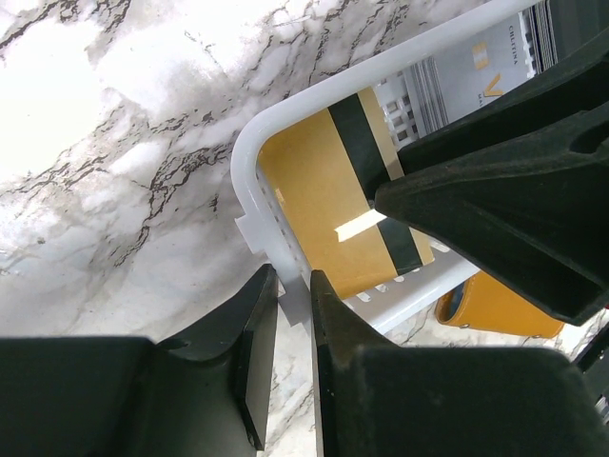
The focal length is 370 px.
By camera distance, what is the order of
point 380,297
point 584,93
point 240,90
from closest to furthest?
point 584,93 → point 240,90 → point 380,297

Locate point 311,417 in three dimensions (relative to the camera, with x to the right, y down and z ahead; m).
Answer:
(0.003, 0.106, 0.214)

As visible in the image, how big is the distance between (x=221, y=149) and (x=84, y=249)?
6.9 centimetres

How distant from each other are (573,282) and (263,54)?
0.14 metres

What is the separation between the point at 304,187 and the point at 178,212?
5.5 centimetres

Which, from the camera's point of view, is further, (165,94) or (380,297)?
(380,297)

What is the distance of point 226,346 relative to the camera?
0.07 metres

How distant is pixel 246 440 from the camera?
3.10 inches

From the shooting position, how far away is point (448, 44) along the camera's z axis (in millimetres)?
145

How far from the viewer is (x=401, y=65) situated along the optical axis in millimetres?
138

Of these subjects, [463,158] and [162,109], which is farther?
[162,109]

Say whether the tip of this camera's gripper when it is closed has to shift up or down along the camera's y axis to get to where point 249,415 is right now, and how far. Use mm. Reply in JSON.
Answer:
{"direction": "down", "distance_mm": 20}

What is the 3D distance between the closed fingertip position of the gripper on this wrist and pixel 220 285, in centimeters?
4.3

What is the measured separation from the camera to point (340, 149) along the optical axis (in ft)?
0.52

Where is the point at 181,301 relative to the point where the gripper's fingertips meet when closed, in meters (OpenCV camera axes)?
(-0.051, 0.012, 0.020)

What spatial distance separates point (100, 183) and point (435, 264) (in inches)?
6.11

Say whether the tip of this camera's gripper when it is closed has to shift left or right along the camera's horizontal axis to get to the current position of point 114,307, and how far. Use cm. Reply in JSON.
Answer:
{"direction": "left", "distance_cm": 7.6}

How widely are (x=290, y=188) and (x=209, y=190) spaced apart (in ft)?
0.12

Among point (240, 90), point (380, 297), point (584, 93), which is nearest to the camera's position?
point (584, 93)

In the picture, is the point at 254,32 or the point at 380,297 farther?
the point at 380,297

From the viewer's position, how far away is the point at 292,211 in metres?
0.16

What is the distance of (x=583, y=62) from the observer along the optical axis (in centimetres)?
10.6

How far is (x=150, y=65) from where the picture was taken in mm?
143

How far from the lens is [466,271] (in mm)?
183

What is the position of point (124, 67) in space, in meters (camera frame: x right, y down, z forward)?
(-0.069, -0.063, 0.140)

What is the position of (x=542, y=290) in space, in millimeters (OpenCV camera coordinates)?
(77, 19, 121)

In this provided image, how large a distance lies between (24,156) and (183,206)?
0.192 feet
